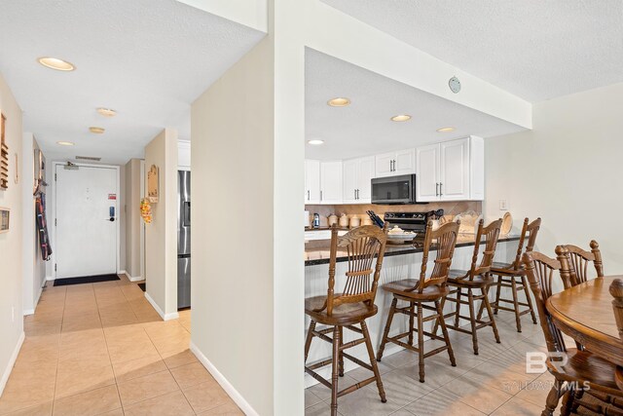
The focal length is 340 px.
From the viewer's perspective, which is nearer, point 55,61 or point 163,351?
point 55,61

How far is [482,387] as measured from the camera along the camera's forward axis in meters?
2.26

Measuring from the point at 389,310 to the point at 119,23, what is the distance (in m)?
2.47

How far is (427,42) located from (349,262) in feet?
5.22

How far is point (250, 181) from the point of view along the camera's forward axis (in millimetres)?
1931

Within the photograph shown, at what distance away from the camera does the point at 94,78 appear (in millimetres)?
2328

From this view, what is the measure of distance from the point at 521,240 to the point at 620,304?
245 centimetres

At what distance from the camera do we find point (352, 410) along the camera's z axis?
6.61ft

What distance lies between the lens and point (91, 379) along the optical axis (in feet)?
8.00

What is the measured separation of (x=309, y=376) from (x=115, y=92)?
2516 millimetres

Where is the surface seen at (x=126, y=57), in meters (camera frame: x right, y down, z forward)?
(-1.10, -0.89, 2.03)

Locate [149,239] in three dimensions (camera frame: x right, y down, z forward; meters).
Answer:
(-2.12, 0.41, 4.45)

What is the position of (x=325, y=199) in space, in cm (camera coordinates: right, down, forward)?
(24, -15, 590)

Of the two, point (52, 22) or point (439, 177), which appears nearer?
point (52, 22)

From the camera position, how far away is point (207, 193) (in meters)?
2.58

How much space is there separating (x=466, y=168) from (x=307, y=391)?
308cm

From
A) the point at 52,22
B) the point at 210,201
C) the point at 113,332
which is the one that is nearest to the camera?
the point at 52,22

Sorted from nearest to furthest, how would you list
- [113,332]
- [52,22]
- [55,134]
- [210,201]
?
[52,22] → [210,201] → [113,332] → [55,134]

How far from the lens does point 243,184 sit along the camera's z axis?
2010mm

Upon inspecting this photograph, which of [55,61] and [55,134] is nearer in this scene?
[55,61]

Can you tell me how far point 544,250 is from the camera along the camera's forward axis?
362 cm

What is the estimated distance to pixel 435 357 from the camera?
107 inches

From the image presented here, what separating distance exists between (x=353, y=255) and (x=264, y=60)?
115 centimetres
